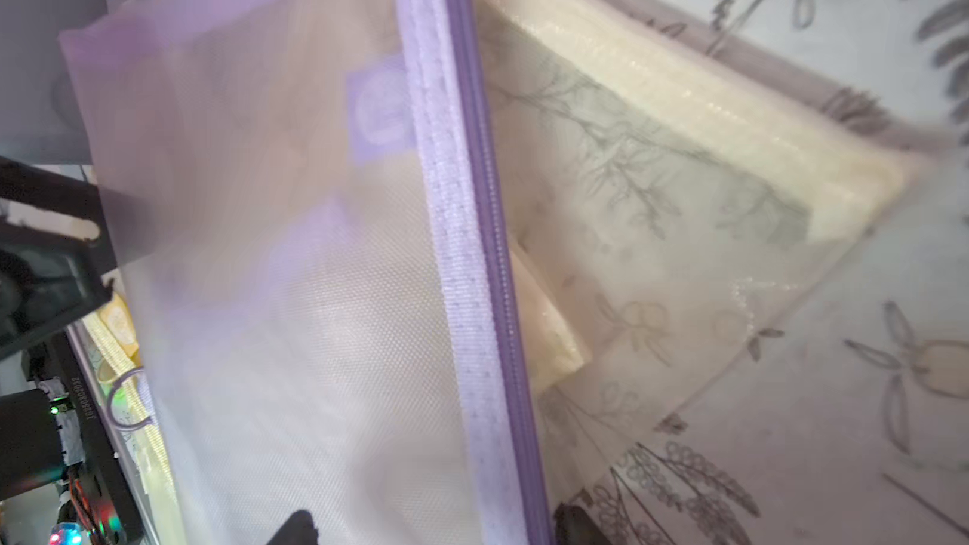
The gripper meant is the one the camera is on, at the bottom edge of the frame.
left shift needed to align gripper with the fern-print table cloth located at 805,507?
nope
